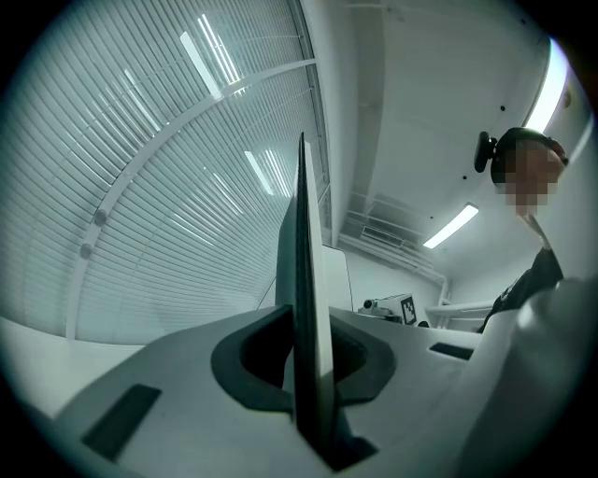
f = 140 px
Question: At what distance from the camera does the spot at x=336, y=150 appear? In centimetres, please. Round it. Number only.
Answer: 147

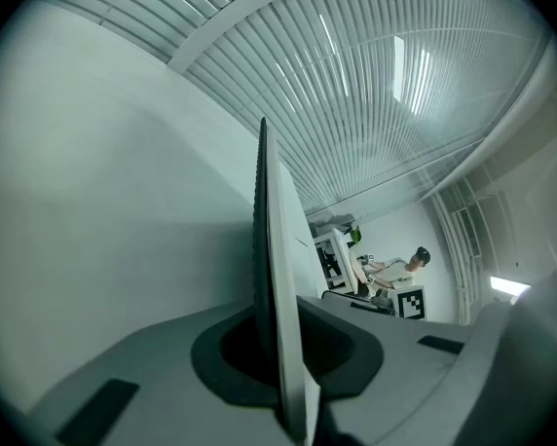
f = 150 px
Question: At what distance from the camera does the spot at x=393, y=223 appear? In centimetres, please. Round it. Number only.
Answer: 280

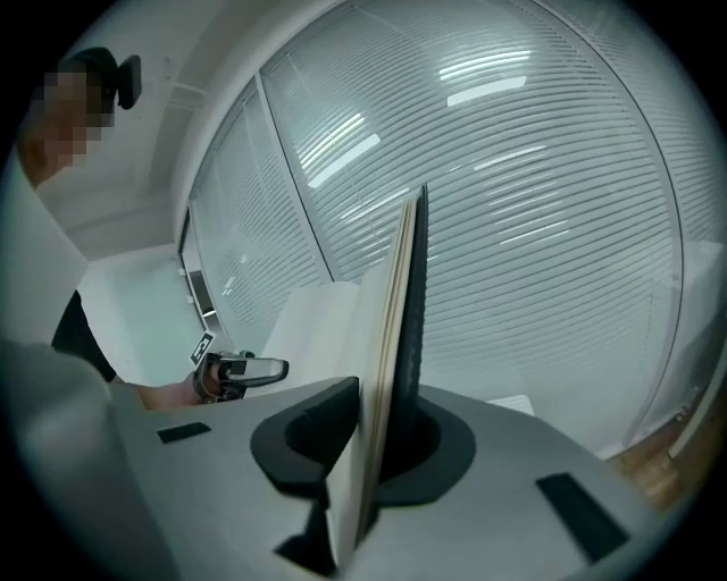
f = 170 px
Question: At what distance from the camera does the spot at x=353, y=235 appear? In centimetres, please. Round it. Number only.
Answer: 50

